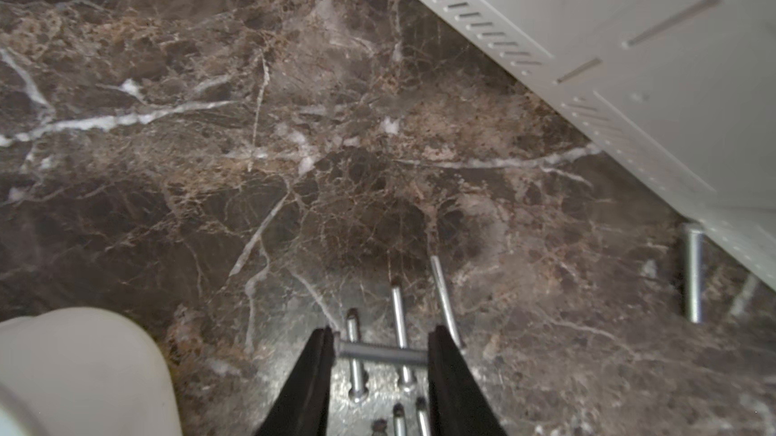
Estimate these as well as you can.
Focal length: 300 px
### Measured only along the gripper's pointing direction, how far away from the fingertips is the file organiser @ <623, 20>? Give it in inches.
1.4 in

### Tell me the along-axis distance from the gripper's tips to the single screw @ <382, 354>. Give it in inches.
1.1 in

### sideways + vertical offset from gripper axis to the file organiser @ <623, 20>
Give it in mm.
right: 72 mm, up: 86 mm

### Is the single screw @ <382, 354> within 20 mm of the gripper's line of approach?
no

